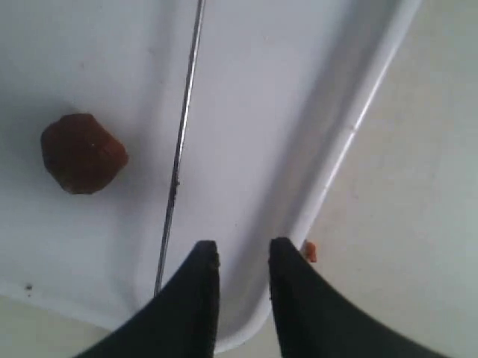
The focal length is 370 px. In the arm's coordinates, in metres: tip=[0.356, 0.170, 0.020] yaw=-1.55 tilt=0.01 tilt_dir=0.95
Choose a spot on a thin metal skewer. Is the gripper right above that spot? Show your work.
Thin metal skewer: at (196, 30)
Spot straight below the gripper: (241, 217)
Offset right in the image ≈ -0.018 m
Offset up in the image ≈ 0.072 m
Image right, in the arm's axes = (cos(yaw), sin(yaw)) = (cos(-1.55), sin(-1.55)) = (0.021, -1.000)
Image up, in the arm's axes = (-sin(yaw), cos(yaw)) = (1.000, 0.021)
Move = offset right × image right + offset up × image up = -0.018 × (0.021, -1.000) + 0.072 × (1.000, 0.021) = (0.072, 0.020) m
Target = tip + move = (0.356, 0.170) + (0.072, 0.020) = (0.428, 0.190) m
Length of the move = √(0.072² + 0.020²) = 0.075 m
Lined up (within 0.02 m)? 0.075 ≥ 0.02, so no
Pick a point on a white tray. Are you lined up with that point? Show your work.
White tray: at (291, 71)
Spot straight below the gripper: (241, 217)
Offset right in the image ≈ 0.017 m
Offset up in the image ≈ 0.060 m
Image right, in the arm's axes = (cos(yaw), sin(yaw)) = (cos(-1.55), sin(-1.55)) = (0.021, -1.000)
Image up, in the arm's axes = (-sin(yaw), cos(yaw)) = (1.000, 0.021)
Move = offset right × image right + offset up × image up = 0.017 × (0.021, -1.000) + 0.060 × (1.000, 0.021) = (0.060, -0.016) m
Target = tip + move = (0.356, 0.170) + (0.060, -0.016) = (0.416, 0.154) m
Length of the move = √(0.060² + (-0.016)²) = 0.062 m
Lined up (within 0.02 m)? 0.062 ≥ 0.02, so no
